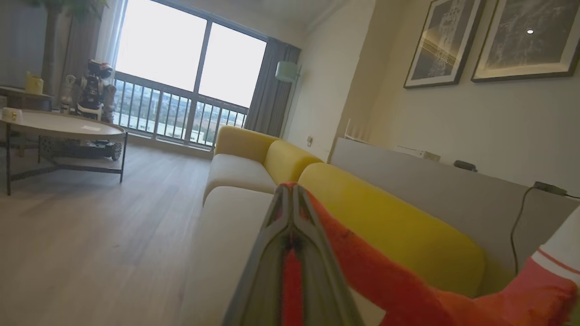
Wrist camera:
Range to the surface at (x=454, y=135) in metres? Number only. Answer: 1.2
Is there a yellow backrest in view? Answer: Yes
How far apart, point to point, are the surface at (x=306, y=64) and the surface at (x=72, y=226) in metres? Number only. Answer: 2.8
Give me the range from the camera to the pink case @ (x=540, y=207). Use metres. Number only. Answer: No pink case in view
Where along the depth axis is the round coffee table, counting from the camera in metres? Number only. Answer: 1.4
